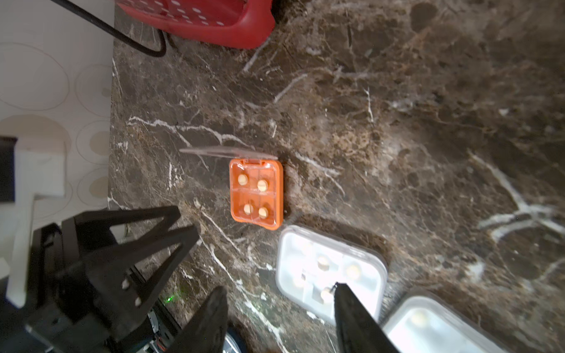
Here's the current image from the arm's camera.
1. Measure the spot at pixel (255, 69) to the spot at pixel (120, 146), straight line.
A: 0.17 m
B: 0.04 m
C: 0.08 m
D: 0.35 m
D
2. Checking: how far is the spot at pixel (504, 187) from my camera right now?
A: 0.25 m
B: 0.13 m
C: 0.45 m
D: 0.07 m
B
3. Does the spot at pixel (100, 155) lie beyond 0.37 m of the camera?
A: Yes
B: No
A
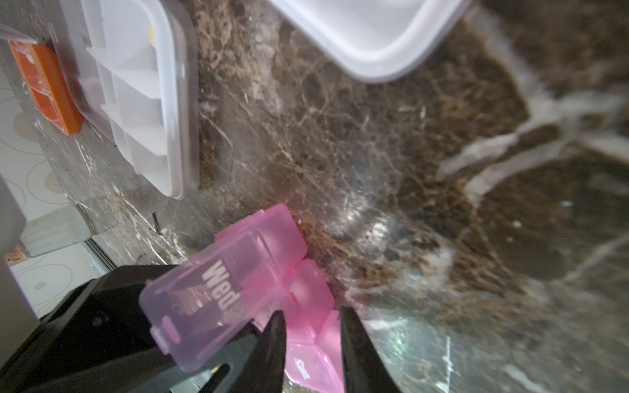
4. Measure the spot at pixel (164, 312) to the spot at pixel (466, 286), straight line.
A: 0.10 m
B: 0.05 m
C: 0.02 m
D: 0.21 m
A
5. Checking: how far is the spot at pixel (269, 47) from my camera right now?
A: 0.26 m
B: 0.08 m
C: 0.14 m
B
6. Does the spot at pixel (168, 377) lie beyond 0.052 m of the camera?
A: No
B: Yes
B
